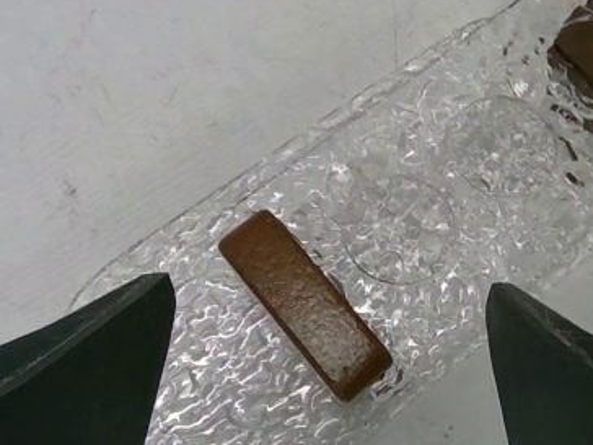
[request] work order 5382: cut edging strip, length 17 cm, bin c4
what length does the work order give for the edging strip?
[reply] the work order gives a length of 17 cm.
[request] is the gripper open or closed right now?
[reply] open, fingers spread apart
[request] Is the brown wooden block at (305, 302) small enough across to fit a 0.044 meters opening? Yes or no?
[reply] Yes
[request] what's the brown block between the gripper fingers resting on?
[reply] it's lying on a clear, bumpy, shiny strip.
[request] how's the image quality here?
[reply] a bit soft and grainy
